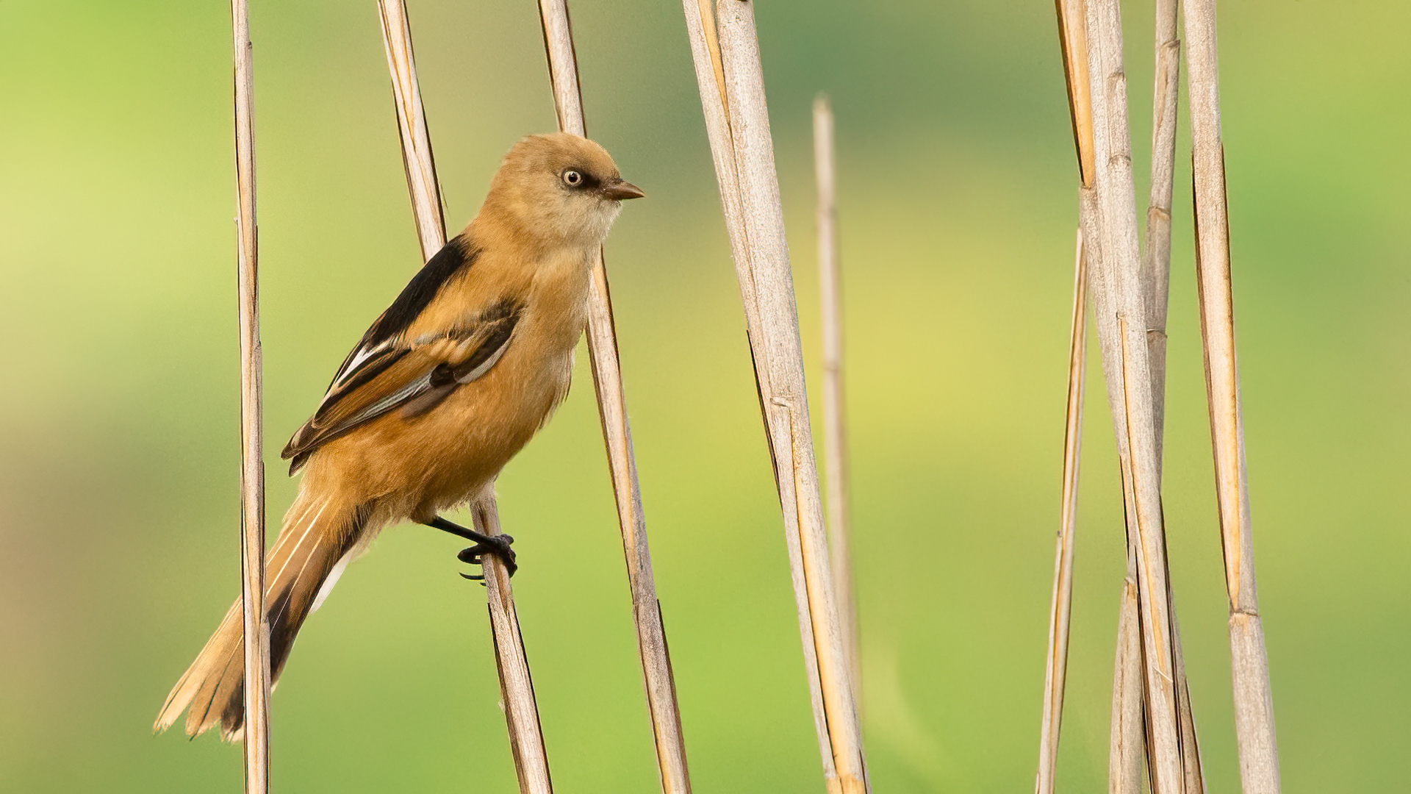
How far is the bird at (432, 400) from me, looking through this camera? 35.2 centimetres
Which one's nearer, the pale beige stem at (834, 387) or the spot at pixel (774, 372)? the spot at pixel (774, 372)
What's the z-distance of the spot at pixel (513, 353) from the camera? 35.1 centimetres
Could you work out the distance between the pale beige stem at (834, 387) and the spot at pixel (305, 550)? 11.1 centimetres
